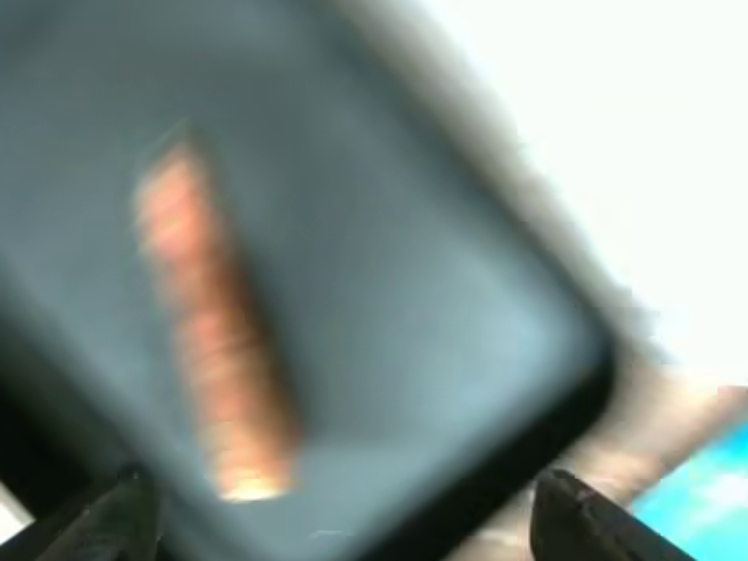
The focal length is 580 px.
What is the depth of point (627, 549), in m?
0.067
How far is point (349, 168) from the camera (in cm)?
21.3
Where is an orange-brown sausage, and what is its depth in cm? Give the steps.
Position in the image: (213, 324)
Endpoints: (162, 156), (271, 498)
Size in pixels = √((271 − 162)² + (498 − 156)²) = 359 px
Actual size ≈ 12.9 cm
Distance from the camera = focal length × actual size / size in pixels = 580 × 12.9 / 359 = 20.8 cm
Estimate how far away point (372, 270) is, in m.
0.216
